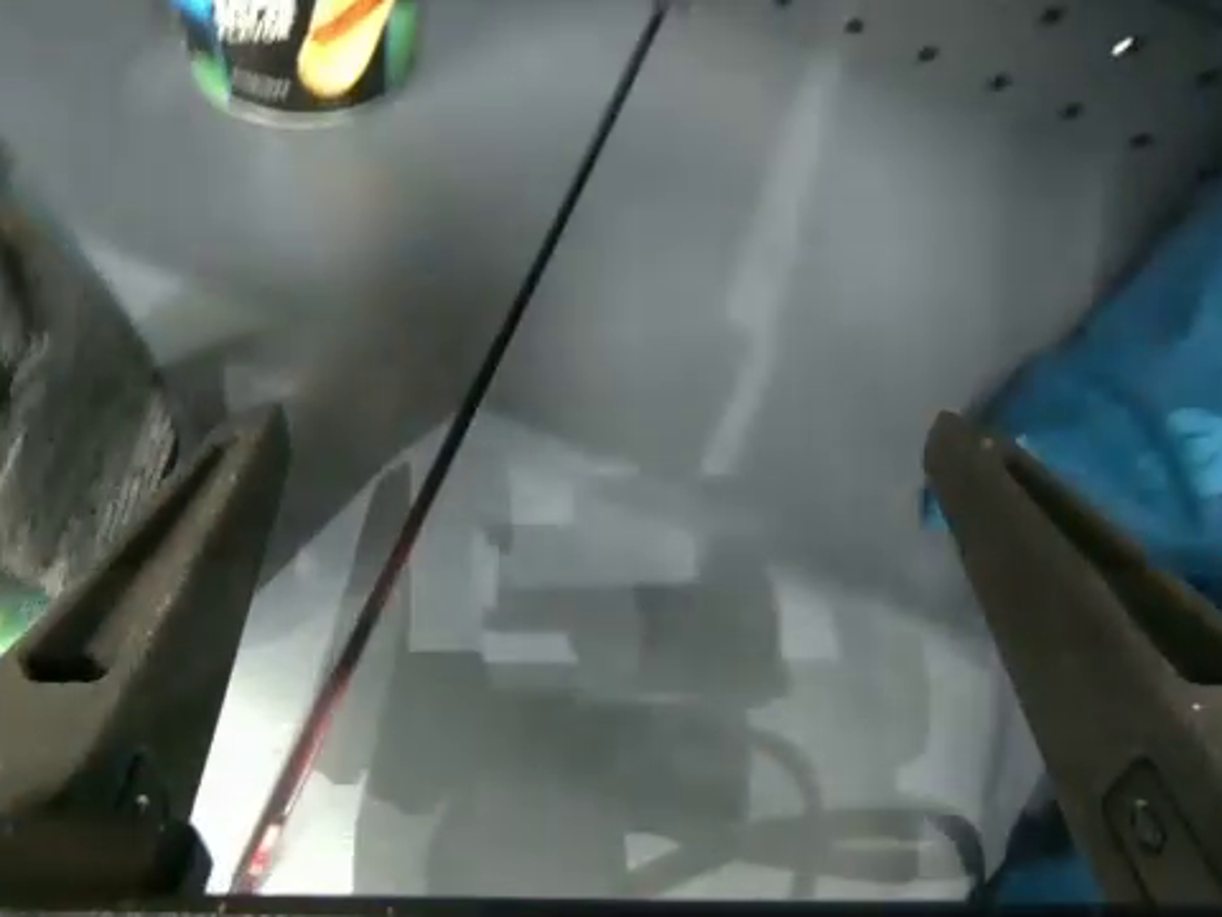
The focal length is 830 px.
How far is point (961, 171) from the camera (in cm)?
27.1
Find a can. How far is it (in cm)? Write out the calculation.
Position in the image: (294, 59)
Opposite edges: (192, 62), (411, 62)
Apparent size = 411 - 192 = 219 px
Real size ~ 6.2 cm
Depth = focal length * real size / apparent size = 830 * 6.2 / 219 = 23.5 cm
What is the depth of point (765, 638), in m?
0.195
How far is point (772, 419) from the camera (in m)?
0.222
